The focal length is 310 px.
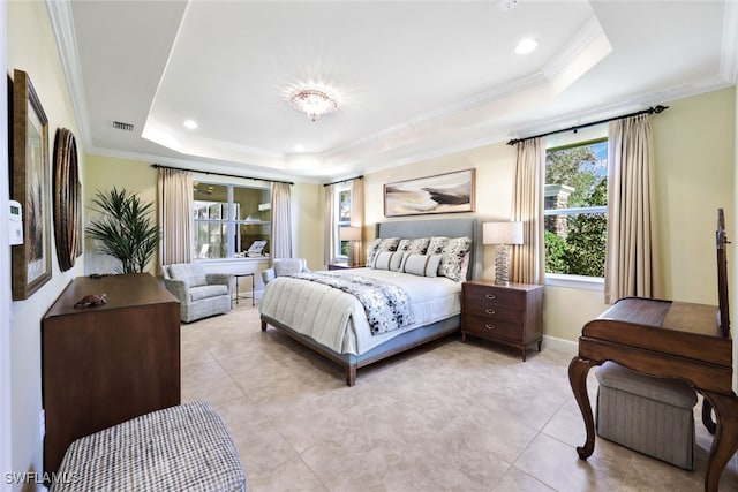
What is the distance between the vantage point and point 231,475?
1.02 metres

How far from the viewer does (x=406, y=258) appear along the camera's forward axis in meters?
4.19

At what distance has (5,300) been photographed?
0.69 m

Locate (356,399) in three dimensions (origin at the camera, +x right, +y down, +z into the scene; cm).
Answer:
(-9, 118, 236)

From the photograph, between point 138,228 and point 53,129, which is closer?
point 53,129

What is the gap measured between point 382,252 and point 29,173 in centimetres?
379

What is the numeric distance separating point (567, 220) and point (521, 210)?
1.58 ft

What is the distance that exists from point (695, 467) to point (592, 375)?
1.19m

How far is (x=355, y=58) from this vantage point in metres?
2.63

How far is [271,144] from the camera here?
16.8ft

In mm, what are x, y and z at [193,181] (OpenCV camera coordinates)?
(-3054, -1121, 5316)

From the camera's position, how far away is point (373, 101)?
3510mm

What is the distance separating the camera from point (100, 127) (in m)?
3.51

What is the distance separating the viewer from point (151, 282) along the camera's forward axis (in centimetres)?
258

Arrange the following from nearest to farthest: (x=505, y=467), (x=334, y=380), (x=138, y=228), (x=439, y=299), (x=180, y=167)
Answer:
(x=505, y=467), (x=334, y=380), (x=439, y=299), (x=138, y=228), (x=180, y=167)

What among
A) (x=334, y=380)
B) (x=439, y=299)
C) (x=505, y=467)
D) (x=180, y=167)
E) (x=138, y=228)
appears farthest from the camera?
(x=180, y=167)

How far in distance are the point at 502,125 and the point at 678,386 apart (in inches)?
109

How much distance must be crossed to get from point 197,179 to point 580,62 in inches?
219

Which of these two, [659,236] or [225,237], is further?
[225,237]

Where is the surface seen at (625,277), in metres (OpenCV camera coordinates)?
(2.35, 0.29, 2.80)

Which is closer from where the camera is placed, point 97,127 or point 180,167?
point 97,127

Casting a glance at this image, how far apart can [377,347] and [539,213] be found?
2308 mm

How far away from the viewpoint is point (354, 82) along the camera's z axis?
3.05m
